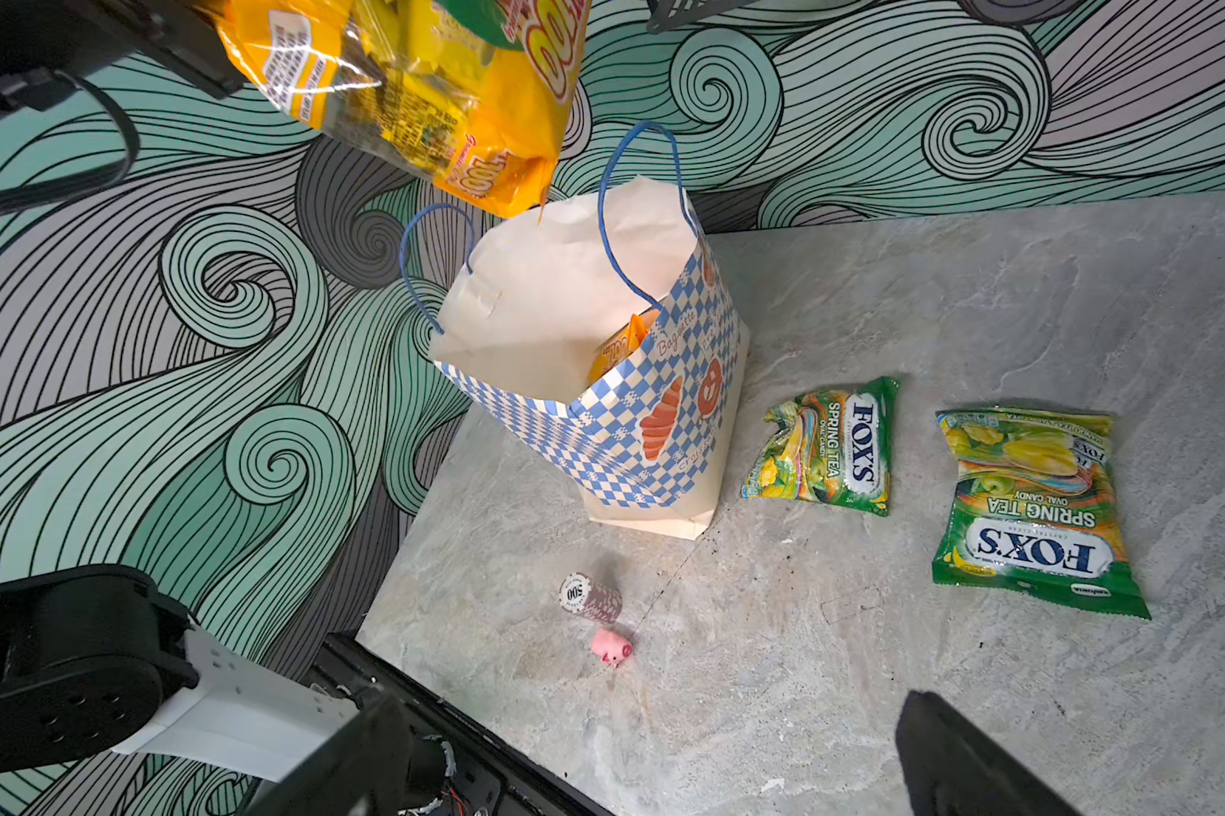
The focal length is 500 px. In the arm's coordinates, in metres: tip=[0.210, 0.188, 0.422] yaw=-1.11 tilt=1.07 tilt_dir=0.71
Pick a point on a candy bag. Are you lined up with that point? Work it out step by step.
Candy bag: pixel (1032, 530)
Where the gripper would land, going straight down: (855, 752)
Offset right in the picture ≈ 0.169 m
Offset up in the picture ≈ 0.142 m
Picture right, in the arm's axes = (cos(yaw), sin(yaw)) = (cos(-1.11), sin(-1.11)) = (0.445, -0.896)
Picture up, in the arm's axes = (-sin(yaw), cos(yaw)) = (0.896, 0.445)
Move = offset right × picture right + offset up × picture up = 0.169 × (0.445, -0.896) + 0.142 × (0.896, 0.445) = (0.202, -0.088) m
Target = tip + move = (0.210, 0.188) + (0.202, -0.088) = (0.412, 0.100) m
Distance to move = √(0.202² + (-0.088)²) = 0.220 m
Lined up (within 0.02 m)? 0.220 ≥ 0.02, so no
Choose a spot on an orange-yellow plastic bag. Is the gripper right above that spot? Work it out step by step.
Orange-yellow plastic bag: pixel (441, 84)
Where the gripper would land, going straight down: (855, 752)
Offset right in the picture ≈ -0.070 m
Offset up in the picture ≈ 0.209 m
Picture right, in the arm's axes = (cos(yaw), sin(yaw)) = (cos(-1.11), sin(-1.11)) = (0.445, -0.896)
Picture up, in the arm's axes = (-sin(yaw), cos(yaw)) = (0.896, 0.445)
Move = offset right × picture right + offset up × picture up = -0.070 × (0.445, -0.896) + 0.209 × (0.896, 0.445) = (0.156, 0.156) m
Target = tip + move = (0.210, 0.188) + (0.156, 0.156) = (0.366, 0.344) m
Distance to move = √(0.156² + 0.156²) = 0.221 m
Lined up (within 0.02 m)? 0.221 ≥ 0.02, so no
